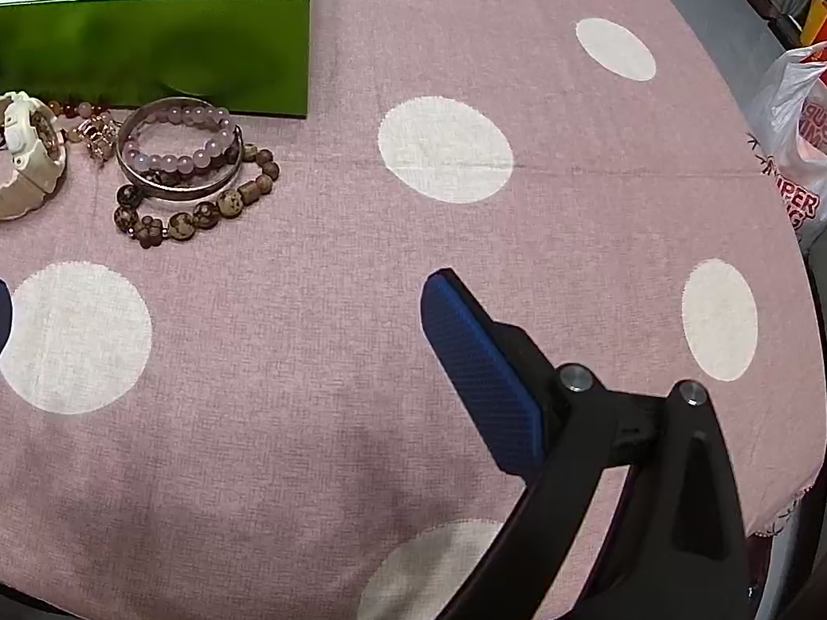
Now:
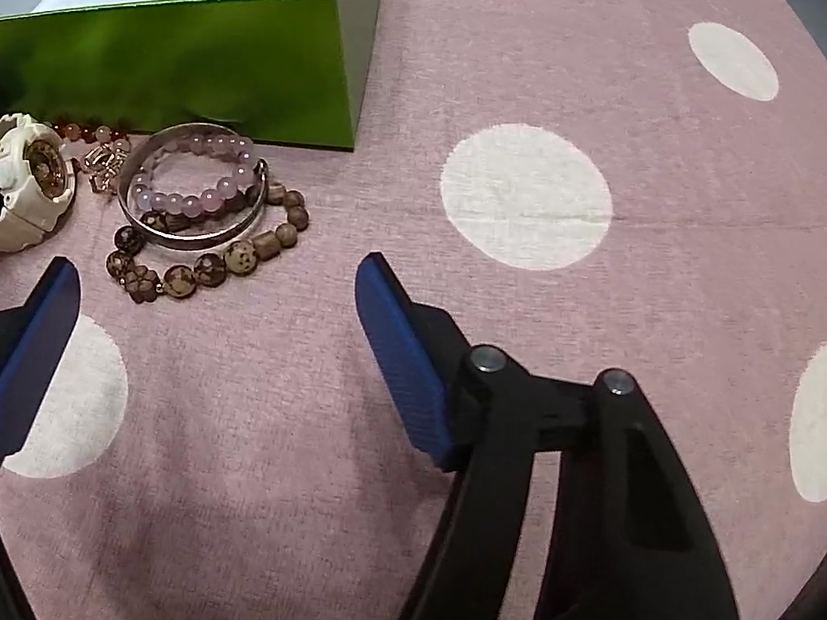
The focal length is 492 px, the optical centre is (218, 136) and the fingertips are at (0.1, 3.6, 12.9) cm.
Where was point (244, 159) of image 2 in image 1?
[225, 125]
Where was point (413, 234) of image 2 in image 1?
[361, 180]
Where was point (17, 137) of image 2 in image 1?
[22, 108]
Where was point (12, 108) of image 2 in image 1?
out of view
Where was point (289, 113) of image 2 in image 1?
[248, 89]
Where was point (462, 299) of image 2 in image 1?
[405, 226]
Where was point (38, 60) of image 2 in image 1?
[21, 45]
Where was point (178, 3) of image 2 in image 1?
out of view
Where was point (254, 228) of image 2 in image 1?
[236, 180]
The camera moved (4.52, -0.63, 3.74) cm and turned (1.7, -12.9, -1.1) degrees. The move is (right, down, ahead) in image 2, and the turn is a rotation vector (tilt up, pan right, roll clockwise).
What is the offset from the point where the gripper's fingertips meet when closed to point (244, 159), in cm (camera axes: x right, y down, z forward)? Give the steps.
In image 1: (225, 125)
Lens distortion: small
Corrected for the turn = (225, 125) rotated by (-1.7, 12.9, 1.1) degrees = (338, 141)
Disparity in x = 338 − 244 = 94 px
Pixels from centre = 338 − 218 = 120 px
Depth = (focal length × move right − pixels from centre × move ahead) ÷ disparity = (492 × 4.52 − 120 × 3.74) ÷ 94 = (2223.84 − 448.8) ÷ 94 = 1775.04 ÷ 94 = 18.9 cm
Right of the camera = (x − centre x) × depth ÷ focal length = (244 − 218) × 18.9 ÷ 492 = 1.0 cm
Down from the camera = (y − centre y) × depth ÷ focal length = (159 − 136) × 18.9 ÷ 492 = 0.9 cm
Offset = (right, down, depth) − fingertips = (1.0, 0.9, 18.9) − (0.1, 3.6, 12.9) = (0.9, -2.7, 6.0) cm
Between the fingers? no
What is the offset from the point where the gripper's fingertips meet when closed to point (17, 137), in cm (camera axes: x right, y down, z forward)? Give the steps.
In image 1: (22, 108)
Lens distortion: small
Corrected for the turn = (22, 108) rotated by (-1.7, 12.9, 1.1) degrees = (142, 121)
Disparity in x = 142 − 17 = 125 px
Pixels from centre = 142 − 218 = -76 px
Depth = (focal length × move right − pixels from centre × move ahead) ÷ disparity = (492 × 4.52 − (-76) × 3.74) ÷ 125 = (2223.84 − (-284.24)) ÷ 125 = 2508.08 ÷ 125 = 20.1 cm
Right of the camera ≈ -8.7 cm
Down from the camera ≈ 0.0 cm
Offset = (right, down, depth) − fingertips = (-8.7, 0.0, 20.1) − (0.1, 3.6, 12.9) = (-8.8, -3.6, 7.2) cm
Between the fingers? no
